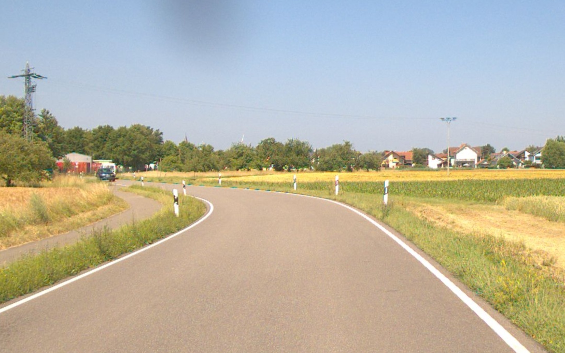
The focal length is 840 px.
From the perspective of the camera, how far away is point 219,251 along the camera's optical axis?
16.7m

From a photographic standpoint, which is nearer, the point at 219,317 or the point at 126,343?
the point at 126,343

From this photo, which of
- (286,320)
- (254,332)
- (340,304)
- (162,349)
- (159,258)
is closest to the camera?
(162,349)

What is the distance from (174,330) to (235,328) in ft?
1.90

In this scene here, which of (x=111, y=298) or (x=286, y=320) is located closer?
(x=286, y=320)

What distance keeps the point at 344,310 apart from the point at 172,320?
5.98ft

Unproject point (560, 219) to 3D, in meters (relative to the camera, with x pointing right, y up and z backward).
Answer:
(10.76, -1.59, -31.75)

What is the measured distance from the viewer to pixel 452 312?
8.61 m

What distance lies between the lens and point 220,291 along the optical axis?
1085 cm

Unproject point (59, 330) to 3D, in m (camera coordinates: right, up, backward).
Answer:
(-2.23, -1.48, -8.63)

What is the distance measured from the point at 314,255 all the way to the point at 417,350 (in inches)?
307

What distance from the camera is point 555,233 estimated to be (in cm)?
2684

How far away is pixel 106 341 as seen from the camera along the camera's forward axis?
794cm

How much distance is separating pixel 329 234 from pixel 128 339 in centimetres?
1199

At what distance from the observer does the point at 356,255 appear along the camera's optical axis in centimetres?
1453

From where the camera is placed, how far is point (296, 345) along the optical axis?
726cm

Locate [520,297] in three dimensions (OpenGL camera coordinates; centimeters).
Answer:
(248, -121, -860)

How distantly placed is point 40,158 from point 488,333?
75.4 meters

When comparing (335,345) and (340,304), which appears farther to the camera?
(340,304)

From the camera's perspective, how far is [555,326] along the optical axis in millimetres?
7323

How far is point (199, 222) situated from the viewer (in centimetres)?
2747

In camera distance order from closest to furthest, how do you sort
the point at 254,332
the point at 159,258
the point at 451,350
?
1. the point at 451,350
2. the point at 254,332
3. the point at 159,258

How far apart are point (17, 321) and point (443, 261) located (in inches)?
258
